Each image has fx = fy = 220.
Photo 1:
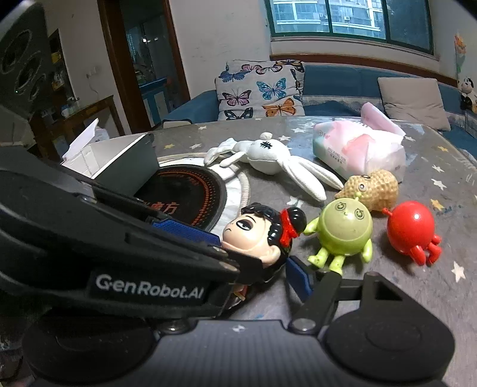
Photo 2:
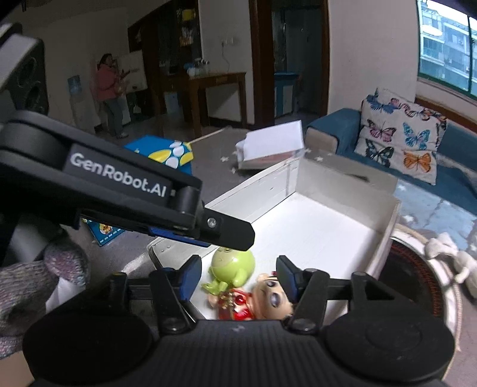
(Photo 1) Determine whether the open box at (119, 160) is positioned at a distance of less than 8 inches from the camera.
no
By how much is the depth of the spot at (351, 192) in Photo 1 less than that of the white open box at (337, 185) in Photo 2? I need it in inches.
5.3
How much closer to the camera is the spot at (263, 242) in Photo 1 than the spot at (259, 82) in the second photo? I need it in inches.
79.0
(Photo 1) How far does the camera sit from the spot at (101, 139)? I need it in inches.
18.0
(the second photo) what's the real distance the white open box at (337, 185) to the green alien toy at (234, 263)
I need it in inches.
8.6
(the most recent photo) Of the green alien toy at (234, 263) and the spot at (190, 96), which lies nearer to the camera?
green alien toy at (234, 263)
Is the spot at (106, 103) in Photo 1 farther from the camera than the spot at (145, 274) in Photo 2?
yes
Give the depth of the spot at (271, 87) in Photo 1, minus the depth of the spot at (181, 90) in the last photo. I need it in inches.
-20.4
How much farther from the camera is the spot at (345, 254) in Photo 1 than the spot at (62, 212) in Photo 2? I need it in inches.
2.9
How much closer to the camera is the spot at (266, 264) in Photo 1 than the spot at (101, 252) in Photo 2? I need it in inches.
6.5
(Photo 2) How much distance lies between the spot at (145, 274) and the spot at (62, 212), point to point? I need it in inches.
8.3
